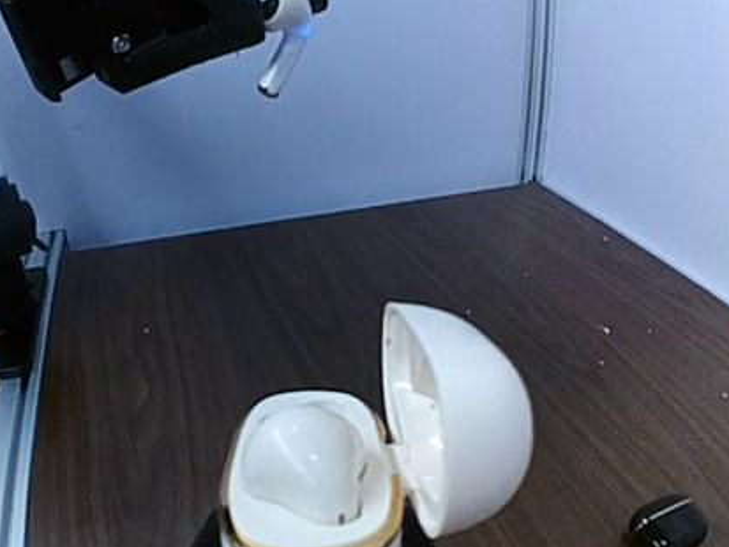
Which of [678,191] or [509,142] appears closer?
[678,191]

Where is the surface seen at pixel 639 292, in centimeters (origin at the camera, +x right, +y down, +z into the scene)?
(31.0, 2.5, 62.8)

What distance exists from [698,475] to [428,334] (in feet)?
1.371

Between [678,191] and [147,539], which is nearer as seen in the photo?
[147,539]

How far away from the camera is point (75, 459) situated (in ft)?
1.310

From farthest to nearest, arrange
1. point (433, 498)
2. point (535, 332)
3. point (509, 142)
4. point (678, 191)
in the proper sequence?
1. point (509, 142)
2. point (678, 191)
3. point (535, 332)
4. point (433, 498)

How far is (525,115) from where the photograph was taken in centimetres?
92.4

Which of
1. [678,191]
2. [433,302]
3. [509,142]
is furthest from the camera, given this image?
[509,142]

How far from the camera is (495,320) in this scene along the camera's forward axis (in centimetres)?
58.4

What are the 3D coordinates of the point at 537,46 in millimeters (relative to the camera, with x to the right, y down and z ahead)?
(275, -345, 860)

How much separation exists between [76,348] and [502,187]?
2.116 ft

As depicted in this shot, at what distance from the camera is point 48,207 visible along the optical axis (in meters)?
0.712

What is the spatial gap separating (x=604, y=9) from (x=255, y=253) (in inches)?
22.59

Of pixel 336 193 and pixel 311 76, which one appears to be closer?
pixel 311 76

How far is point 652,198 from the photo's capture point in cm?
72.8

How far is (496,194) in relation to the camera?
34.11 inches

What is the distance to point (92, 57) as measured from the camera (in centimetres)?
18.3

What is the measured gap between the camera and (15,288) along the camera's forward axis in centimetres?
51.6

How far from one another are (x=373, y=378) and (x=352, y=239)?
0.262 meters

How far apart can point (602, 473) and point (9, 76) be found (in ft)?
2.464

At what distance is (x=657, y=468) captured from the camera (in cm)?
40.6

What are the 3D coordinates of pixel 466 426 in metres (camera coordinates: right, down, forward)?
(0.014, 0.021, 0.079)

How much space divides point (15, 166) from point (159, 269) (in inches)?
9.89
